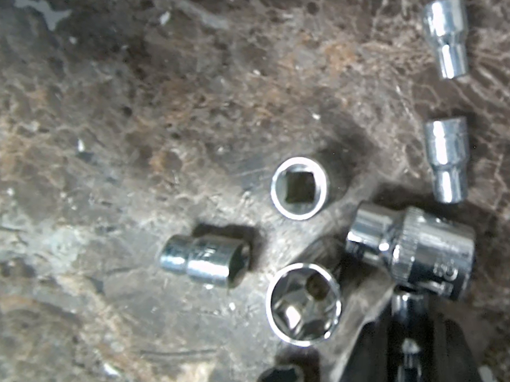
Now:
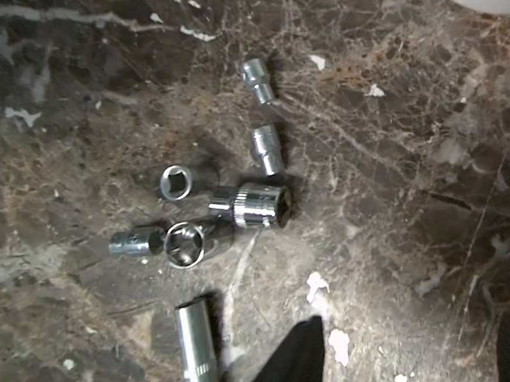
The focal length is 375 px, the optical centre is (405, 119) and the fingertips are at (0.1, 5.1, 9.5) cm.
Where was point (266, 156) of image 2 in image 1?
[448, 171]
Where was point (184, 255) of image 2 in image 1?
[290, 309]
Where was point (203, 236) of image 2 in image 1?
[330, 286]
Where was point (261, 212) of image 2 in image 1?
[440, 272]
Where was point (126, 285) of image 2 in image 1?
[175, 315]
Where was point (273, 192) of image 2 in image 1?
[464, 243]
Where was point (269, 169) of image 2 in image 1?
[448, 193]
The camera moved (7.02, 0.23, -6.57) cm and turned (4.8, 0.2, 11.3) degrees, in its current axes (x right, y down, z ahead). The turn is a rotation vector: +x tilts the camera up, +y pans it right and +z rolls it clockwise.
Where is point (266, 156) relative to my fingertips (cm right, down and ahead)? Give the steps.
Match in image 1: (448, 171)
Lens distortion: small
Without the rotation = (448, 171) rotated by (-4.8, -0.2, -11.3) degrees = (460, 194)
Disparity in x = 460 - 266 = 194 px
Pixels from centre = 460 - 405 = 55 px
Depth = (focal length * move right - pixels from centre * move ahead) / disparity = (375 * 7.02 - 55 * (-6.57)) / 194 = (2632.5 - (-361.35)) / 194 = 2993.85 / 194 = 15.4 cm
Right of the camera = (x - centre x) * depth / focal length = (266 - 405) * 15.4 / 375 = -5.7 cm
Down from the camera = (y - centre y) * depth / focal length = (156 - 119) * 15.4 / 375 = 1.5 cm
Offset = (right, down, depth) - fingertips = (-5.7, 1.5, 15.4) - (0.1, 5.1, 9.5) = (-5.8, -3.6, 5.9) cm
Between the fingers? no
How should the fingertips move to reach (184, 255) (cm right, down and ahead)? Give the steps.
Match in image 1: (290, 309)
Lens distortion: small
Without the rotation = (290, 309) rotated by (-4.8, -0.2, -11.3) degrees = (327, 371)
Disparity in x = 327 - 184 = 143 px
Pixels from centre = 327 - 405 = -78 px
Depth = (focal length * move right - pixels from centre * move ahead) / disparity = (375 * 7.02 - (-78) * (-6.57)) / 143 = (2632.5 - 512.46) / 143 = 2120.04 / 143 = 14.8 cm
Right of the camera ~ -8.7 cm
Down from the camera ~ 5.0 cm
Offset = (right, down, depth) - fingertips = (-8.7, 5.0, 14.8) - (0.1, 5.1, 9.5) = (-8.8, -0.1, 5.3) cm
Between the fingers? no
